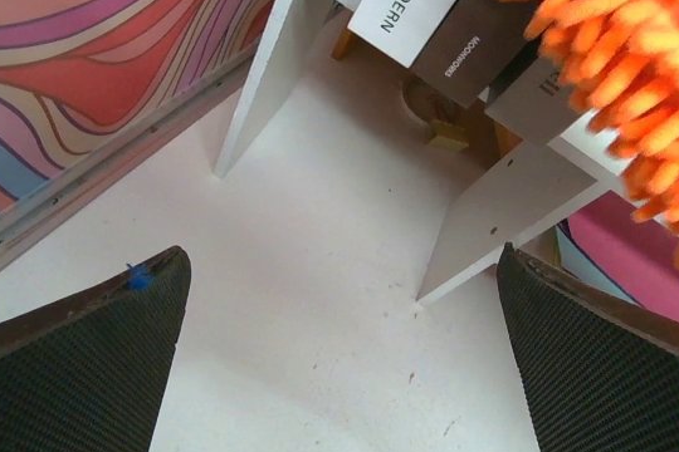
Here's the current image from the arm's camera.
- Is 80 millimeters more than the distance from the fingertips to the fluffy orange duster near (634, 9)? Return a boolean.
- false
